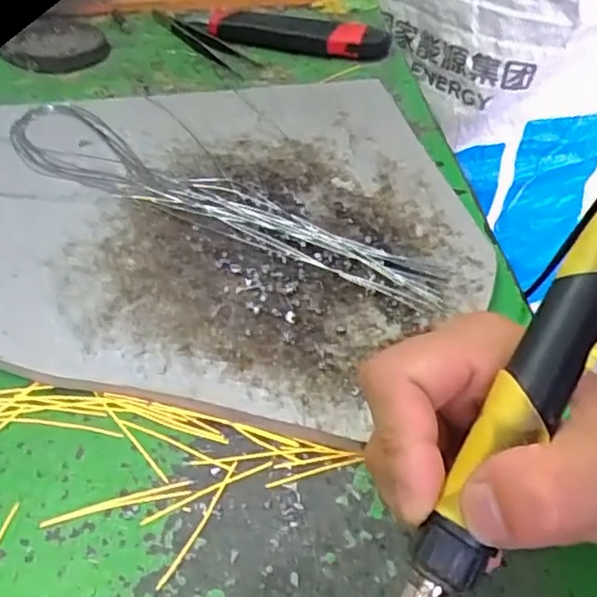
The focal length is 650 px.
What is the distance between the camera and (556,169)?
27.19 inches

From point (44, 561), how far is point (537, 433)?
16.7cm

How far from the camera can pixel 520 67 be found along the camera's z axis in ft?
1.888

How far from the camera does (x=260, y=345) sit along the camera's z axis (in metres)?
0.278

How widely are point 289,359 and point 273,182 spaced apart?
12.8cm

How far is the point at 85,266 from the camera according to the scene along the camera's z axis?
0.309 metres

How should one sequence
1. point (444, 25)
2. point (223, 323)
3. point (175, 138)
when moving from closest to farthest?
point (223, 323) → point (175, 138) → point (444, 25)

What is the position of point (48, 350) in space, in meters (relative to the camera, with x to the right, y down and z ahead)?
(-0.104, 0.022, 0.271)

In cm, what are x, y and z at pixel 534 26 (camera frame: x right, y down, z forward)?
(20.2, -23.3, 55.2)

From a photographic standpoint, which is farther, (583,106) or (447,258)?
(583,106)

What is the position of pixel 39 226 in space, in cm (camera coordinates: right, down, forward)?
(-13.1, -3.6, 32.7)

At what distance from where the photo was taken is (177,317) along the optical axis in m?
0.290

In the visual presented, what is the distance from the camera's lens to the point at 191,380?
0.868 ft

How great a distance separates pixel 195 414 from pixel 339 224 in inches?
5.15

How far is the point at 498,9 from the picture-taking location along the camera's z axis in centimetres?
55.4

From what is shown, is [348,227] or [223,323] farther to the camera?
[348,227]

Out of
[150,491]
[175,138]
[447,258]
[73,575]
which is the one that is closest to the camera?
[73,575]

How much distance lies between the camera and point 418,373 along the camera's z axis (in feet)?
0.585

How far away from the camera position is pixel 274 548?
228mm

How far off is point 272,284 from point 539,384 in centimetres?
15.2

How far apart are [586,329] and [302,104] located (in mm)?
290

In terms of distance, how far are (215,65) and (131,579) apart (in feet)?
1.261
